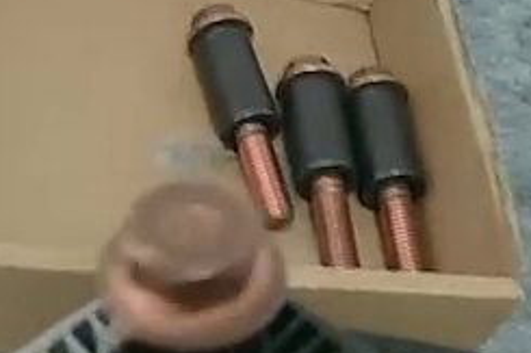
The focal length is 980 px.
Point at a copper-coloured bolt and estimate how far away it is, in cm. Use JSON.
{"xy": [241, 109], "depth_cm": 29.4}
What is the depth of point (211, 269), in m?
0.108
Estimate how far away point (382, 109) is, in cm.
29.9
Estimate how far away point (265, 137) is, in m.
0.294
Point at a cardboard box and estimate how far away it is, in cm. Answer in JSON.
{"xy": [11, 94], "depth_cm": 29.1}
